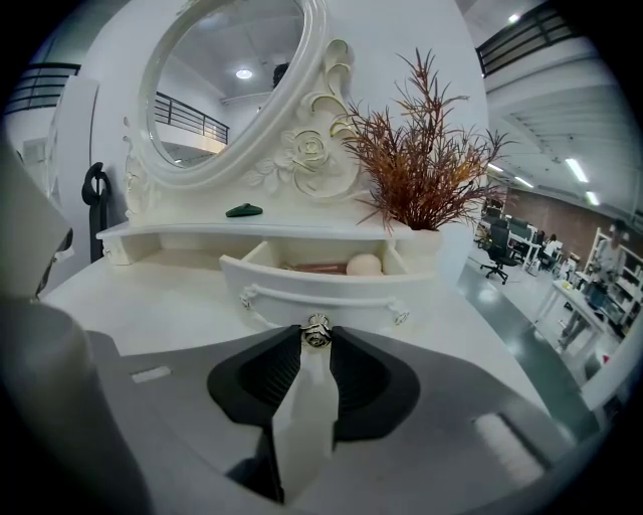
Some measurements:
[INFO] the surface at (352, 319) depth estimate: 11.2 cm
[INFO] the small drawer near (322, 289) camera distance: 10.8 cm
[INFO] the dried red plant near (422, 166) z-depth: 14.9 cm
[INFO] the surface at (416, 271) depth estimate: 21.6 cm
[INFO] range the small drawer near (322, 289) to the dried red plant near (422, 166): 18.4 cm
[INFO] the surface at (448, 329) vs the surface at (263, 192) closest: the surface at (448, 329)
